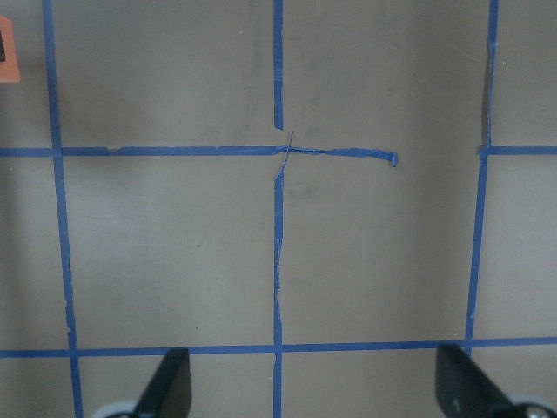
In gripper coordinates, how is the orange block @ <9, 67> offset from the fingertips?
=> 0.265 m left, 0.167 m up and 0.227 m forward.
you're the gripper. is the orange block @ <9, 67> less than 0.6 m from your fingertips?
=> Yes.
